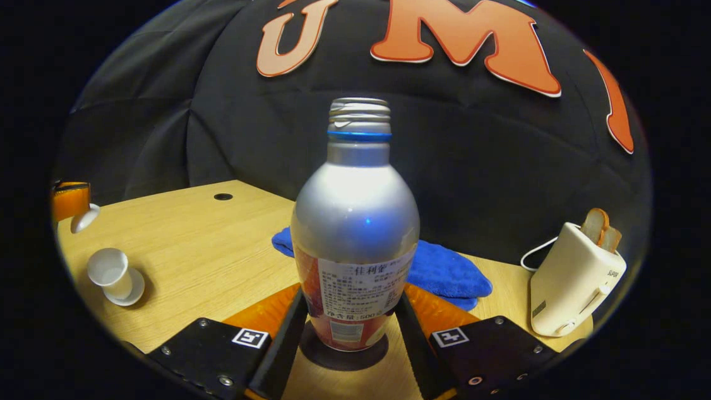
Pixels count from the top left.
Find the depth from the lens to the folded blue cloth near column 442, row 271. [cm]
around 23.5 centimetres
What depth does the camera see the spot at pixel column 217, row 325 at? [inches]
around 2.5 inches
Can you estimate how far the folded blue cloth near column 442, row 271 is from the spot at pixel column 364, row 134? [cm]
around 23.6 centimetres
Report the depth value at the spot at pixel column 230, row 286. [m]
around 0.178 metres
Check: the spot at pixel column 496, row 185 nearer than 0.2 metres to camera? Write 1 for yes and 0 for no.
0
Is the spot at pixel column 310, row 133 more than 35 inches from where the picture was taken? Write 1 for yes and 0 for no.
0
